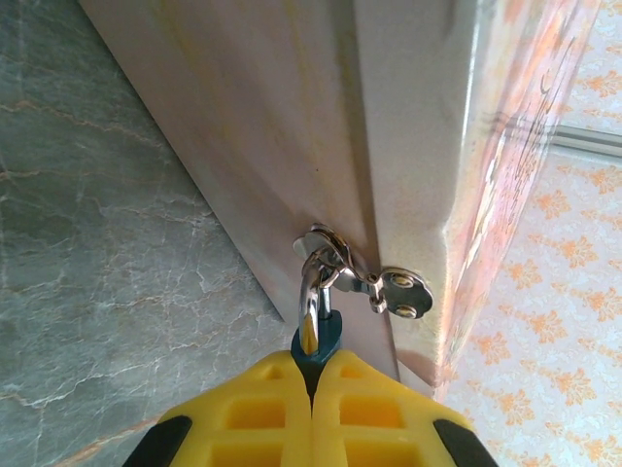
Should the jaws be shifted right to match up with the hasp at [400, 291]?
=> Yes.
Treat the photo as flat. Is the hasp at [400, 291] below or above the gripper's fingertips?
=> The hasp at [400, 291] appears above the gripper's fingertips in the photo.
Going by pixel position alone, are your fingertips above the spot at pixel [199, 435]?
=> Yes.
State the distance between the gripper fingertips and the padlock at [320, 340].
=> 0.010 m away.
